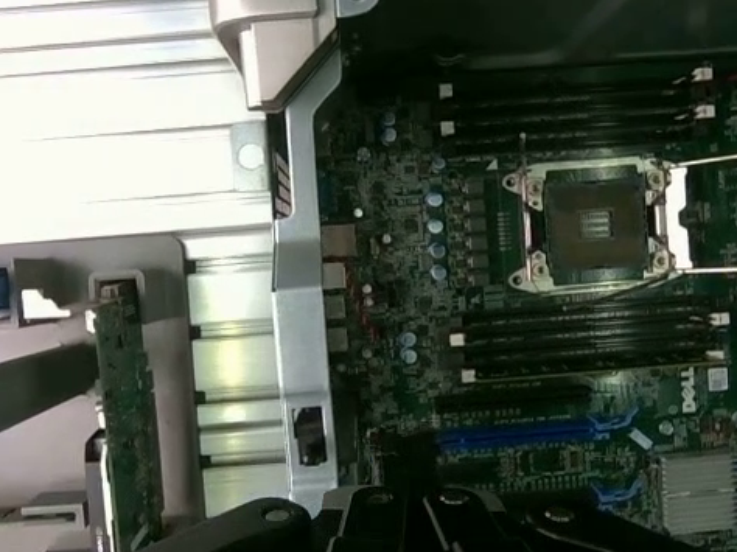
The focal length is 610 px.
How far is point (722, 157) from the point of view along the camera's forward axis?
31.6 cm

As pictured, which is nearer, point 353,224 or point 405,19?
point 405,19

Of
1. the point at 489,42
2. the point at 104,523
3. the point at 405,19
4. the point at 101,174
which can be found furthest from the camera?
the point at 101,174

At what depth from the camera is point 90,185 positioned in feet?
1.204

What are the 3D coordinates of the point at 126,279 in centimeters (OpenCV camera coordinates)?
(-12.9, 0.2, 32.6)

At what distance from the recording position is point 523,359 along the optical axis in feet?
1.149

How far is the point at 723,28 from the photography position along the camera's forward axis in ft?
1.009

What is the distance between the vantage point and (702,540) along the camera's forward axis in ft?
1.168

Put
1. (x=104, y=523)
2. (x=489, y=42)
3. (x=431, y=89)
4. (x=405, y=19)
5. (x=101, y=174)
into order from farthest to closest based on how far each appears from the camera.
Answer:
(x=101, y=174), (x=431, y=89), (x=489, y=42), (x=104, y=523), (x=405, y=19)

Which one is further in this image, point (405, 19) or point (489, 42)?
point (489, 42)

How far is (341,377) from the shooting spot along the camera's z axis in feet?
1.133

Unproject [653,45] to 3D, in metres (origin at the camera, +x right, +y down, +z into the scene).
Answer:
(0.154, -0.124, 0.328)

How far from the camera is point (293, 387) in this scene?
0.202 metres

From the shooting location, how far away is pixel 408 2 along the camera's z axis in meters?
0.220

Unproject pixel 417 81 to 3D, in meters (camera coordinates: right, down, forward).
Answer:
(0.027, -0.109, 0.343)

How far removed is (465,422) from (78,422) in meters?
0.231

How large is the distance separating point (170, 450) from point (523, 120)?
28.4 cm

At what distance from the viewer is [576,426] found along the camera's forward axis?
347mm

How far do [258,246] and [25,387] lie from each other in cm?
14.4

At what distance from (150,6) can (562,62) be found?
9.57 inches

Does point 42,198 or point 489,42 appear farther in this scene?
point 42,198

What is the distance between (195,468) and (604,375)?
0.248 m

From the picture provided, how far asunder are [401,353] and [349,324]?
35mm
